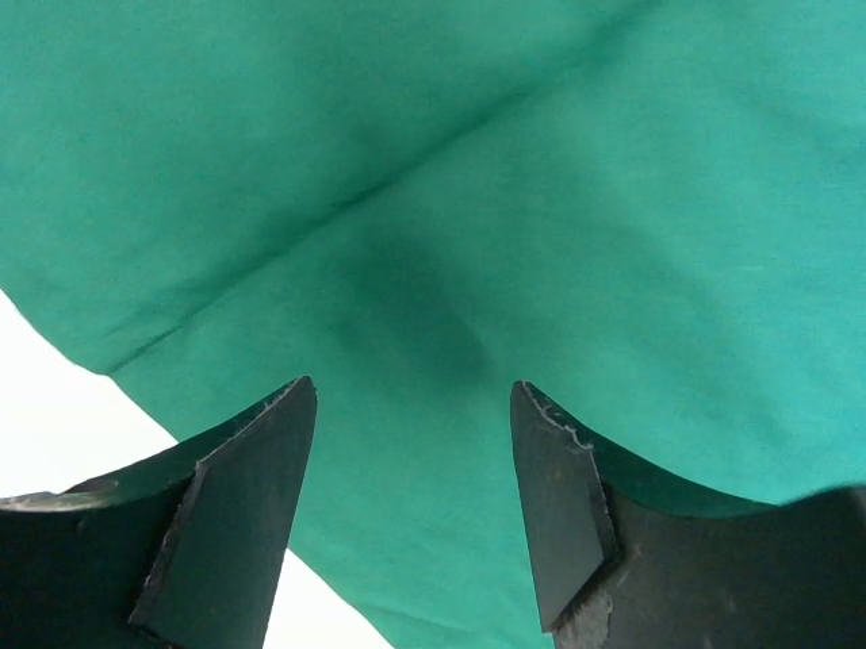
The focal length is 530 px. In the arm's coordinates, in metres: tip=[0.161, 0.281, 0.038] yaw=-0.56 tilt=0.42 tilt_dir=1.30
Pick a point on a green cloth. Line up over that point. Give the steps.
Green cloth: at (422, 203)
Where the gripper would land: (423, 349)
Error right in the image ≈ 0.001 m
Error up in the image ≈ 0.048 m
Image right, in the arm's axes = (cos(yaw), sin(yaw)) = (cos(-0.56), sin(-0.56)) = (0.847, -0.531)
Image up, in the arm's axes = (-sin(yaw), cos(yaw)) = (0.531, 0.847)
Move = error right × image right + error up × image up = 0.001 × (0.847, -0.531) + 0.048 × (0.531, 0.847) = (0.026, 0.040) m
New position = tip + move = (0.161, 0.281) + (0.026, 0.040) = (0.187, 0.321) m
Distance to move = √(0.026² + 0.040²) = 0.048 m
Lined up before moving (within 0.02 m)? 0.048 ≥ 0.02, so no
